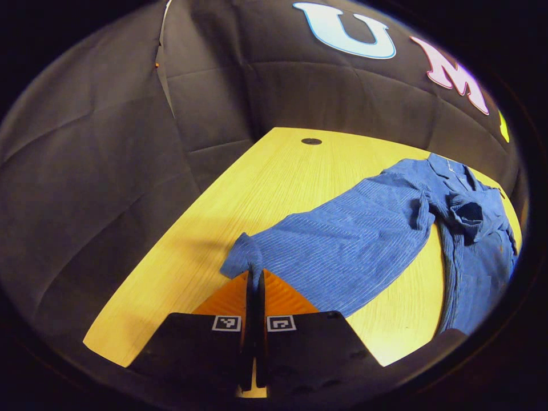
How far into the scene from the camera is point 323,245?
0.180m

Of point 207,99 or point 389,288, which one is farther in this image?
point 207,99

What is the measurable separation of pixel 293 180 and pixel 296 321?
10.03 inches

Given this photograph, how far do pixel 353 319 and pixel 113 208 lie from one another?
23.57 inches

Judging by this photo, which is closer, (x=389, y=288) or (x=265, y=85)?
(x=389, y=288)

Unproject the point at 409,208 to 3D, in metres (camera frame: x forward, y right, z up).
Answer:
(0.219, 0.204, -0.003)

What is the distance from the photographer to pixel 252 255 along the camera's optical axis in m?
0.161

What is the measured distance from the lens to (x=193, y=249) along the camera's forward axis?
17.6 centimetres

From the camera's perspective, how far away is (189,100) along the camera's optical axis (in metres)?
0.490

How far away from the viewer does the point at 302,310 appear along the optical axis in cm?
8.4

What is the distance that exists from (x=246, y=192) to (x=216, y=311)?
0.211 metres

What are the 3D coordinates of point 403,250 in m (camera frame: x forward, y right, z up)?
(0.160, 0.146, -0.054)

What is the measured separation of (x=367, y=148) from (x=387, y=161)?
8.8 centimetres

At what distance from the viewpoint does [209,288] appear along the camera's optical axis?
0.139 m

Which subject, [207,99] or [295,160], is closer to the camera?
[295,160]

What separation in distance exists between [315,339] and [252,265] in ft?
0.333

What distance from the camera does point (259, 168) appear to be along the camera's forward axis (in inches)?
13.50

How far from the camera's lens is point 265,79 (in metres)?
0.466

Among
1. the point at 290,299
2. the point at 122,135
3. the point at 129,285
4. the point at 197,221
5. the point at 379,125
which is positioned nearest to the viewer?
the point at 290,299

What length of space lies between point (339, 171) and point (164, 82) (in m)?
0.649

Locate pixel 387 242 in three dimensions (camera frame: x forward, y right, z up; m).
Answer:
(0.173, 0.129, -0.045)

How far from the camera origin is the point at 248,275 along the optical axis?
0.128 metres

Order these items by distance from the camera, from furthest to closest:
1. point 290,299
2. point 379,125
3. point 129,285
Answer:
point 379,125 > point 129,285 > point 290,299
